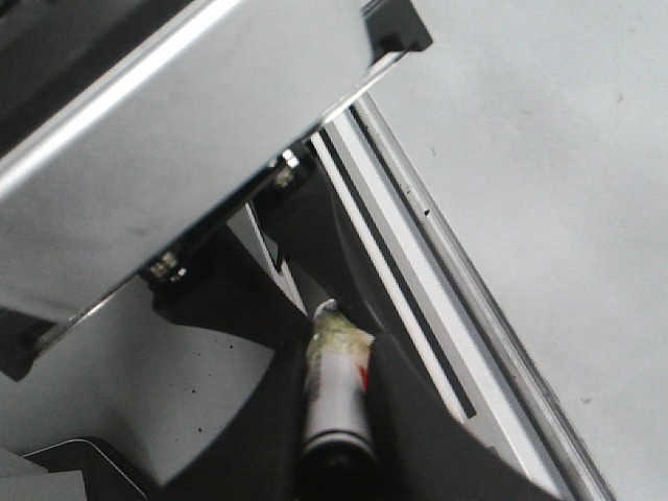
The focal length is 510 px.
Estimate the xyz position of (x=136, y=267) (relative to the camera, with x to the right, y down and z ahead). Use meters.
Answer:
(-0.033, 0.005, 0.083)

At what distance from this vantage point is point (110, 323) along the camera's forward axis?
110.4 centimetres

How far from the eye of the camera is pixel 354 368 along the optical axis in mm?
106

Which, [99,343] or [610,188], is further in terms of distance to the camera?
[99,343]

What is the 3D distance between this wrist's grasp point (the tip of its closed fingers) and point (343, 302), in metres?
0.043

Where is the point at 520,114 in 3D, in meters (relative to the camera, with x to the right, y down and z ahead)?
(0.084, -0.058, 0.237)

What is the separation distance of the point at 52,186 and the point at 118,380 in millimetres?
1098

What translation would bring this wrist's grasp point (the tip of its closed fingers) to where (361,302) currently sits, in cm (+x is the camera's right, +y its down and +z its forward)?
(0.7, -1.2, 4.2)

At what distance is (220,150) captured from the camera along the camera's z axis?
7.1cm

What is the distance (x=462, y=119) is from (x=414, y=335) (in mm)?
177

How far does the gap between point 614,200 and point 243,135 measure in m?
0.180

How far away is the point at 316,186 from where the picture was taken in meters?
0.139

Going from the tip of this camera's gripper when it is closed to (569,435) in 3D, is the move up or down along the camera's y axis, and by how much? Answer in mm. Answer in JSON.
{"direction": "down", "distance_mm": 65}

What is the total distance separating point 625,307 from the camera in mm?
210

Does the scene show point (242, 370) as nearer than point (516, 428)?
No

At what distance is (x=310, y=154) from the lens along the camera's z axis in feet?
0.432

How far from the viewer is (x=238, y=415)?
3.23 inches

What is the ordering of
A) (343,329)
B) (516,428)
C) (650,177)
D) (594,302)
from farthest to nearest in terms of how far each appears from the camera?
(516,428) > (594,302) > (650,177) > (343,329)

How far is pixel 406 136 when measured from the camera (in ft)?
1.088

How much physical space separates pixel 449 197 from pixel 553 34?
11.1 centimetres

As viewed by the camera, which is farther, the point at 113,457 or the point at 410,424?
the point at 113,457

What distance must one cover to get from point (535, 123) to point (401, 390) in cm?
18.0

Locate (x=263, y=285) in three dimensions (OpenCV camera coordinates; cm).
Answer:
(-2.2, 1.4, 15.3)

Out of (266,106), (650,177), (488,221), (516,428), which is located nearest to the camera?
(266,106)

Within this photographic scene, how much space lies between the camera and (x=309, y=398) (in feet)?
0.311

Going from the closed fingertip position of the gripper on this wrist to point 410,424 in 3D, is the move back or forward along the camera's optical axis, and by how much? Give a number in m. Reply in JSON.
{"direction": "back", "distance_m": 0.039}
